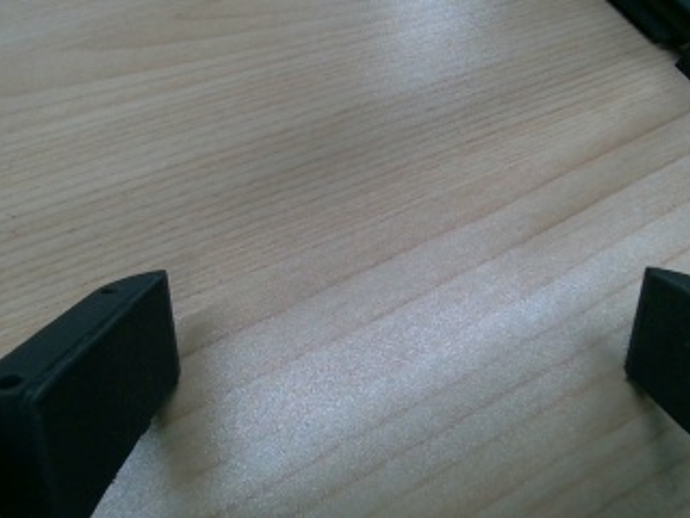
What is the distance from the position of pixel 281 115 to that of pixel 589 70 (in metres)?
0.079

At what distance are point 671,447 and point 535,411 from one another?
0.023 m

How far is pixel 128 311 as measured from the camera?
65mm

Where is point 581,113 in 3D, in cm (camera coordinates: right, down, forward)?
(5.7, -3.5, 11.2)

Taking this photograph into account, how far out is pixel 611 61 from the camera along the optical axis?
119 mm

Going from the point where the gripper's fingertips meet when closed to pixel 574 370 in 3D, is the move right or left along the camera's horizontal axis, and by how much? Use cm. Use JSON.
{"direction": "right", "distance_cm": 3.1}

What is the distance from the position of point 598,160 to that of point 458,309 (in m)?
0.051

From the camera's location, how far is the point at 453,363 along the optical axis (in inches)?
3.37

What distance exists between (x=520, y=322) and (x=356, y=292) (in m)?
0.032

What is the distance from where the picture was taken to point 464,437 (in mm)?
80

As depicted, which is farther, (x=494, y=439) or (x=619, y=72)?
(x=619, y=72)

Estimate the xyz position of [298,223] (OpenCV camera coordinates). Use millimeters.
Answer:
(-10, -7, 99)

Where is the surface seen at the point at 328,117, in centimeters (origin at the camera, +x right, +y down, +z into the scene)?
(-0.4, -3.4, 11.2)

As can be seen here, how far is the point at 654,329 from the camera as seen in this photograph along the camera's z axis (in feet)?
0.235

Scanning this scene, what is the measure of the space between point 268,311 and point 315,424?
0.90 inches

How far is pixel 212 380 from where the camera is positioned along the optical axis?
85 millimetres

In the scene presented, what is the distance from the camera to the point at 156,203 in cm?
10.1

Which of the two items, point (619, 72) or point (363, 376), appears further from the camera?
point (619, 72)

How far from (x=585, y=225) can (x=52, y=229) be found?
11.2cm

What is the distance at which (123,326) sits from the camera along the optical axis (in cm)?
6.4

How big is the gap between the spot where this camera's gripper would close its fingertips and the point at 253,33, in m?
0.077

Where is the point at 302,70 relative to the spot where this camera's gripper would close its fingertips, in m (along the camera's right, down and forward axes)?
(-0.022, -0.055, 0.005)

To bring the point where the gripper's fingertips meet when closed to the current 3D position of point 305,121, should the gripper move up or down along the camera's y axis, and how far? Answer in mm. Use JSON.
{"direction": "up", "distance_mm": 40}

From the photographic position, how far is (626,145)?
0.107 m
